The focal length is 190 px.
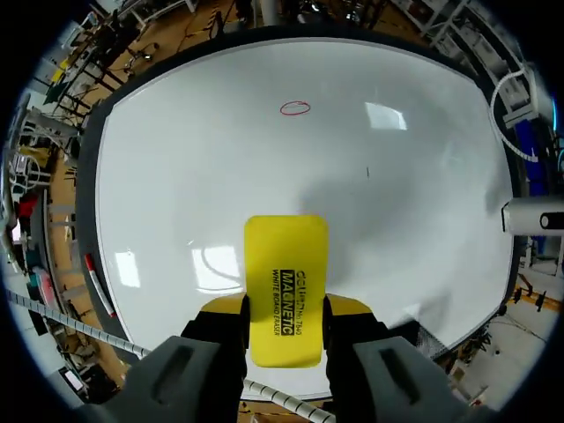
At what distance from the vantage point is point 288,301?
9.3cm

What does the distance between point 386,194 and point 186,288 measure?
0.882 feet

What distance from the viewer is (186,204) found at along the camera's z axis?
0.653 feet

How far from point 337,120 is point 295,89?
2.61 inches

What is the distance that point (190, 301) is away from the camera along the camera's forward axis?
20.0 cm

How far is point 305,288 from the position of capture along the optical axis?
94 mm

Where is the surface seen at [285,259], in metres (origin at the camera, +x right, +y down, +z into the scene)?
(-0.001, 0.023, 0.096)

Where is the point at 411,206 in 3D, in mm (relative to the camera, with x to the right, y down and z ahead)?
(150, -11, 188)

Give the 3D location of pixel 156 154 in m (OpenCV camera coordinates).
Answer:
(-0.180, -0.085, 0.202)

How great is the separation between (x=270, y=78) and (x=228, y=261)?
23.4 cm

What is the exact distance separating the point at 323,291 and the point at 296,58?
0.282m

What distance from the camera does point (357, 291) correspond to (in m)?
0.191

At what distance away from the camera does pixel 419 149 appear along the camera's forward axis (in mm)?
186

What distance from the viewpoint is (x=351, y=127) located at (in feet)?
0.626

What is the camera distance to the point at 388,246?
0.621 ft

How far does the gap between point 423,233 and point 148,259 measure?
0.368 metres

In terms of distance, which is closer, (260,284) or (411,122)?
(260,284)

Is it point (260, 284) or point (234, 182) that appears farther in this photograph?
point (234, 182)

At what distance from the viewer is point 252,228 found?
9.7 centimetres

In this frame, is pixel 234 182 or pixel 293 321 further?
pixel 234 182

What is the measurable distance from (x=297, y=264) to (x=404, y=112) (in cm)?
24.5
